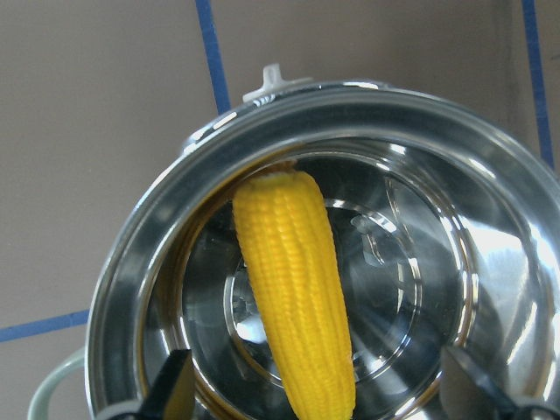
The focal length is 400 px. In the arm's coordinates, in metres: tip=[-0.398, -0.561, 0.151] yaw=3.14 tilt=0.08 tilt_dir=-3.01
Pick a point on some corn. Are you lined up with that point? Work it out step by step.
Corn: at (284, 235)
Where the gripper would land: (296, 308)
Offset right in the picture ≈ -0.006 m
Offset up in the picture ≈ 0.040 m
Picture right, in the arm's axes = (cos(yaw), sin(yaw)) = (cos(3.14), sin(3.14)) = (-1.000, 0.002)
Picture up, in the arm's axes = (-sin(yaw), cos(yaw)) = (-0.002, -1.000)
Move = offset right · picture right + offset up · picture up = -0.006 · (-1.000, 0.002) + 0.040 · (-0.002, -1.000) = (0.006, -0.040) m
Target = tip + move = (-0.398, -0.561) + (0.006, -0.040) = (-0.392, -0.601) m
Length of the move = √(0.006² + (-0.040)²) = 0.040 m
Lined up (within 0.02 m)? 0.040 ≥ 0.02, so no
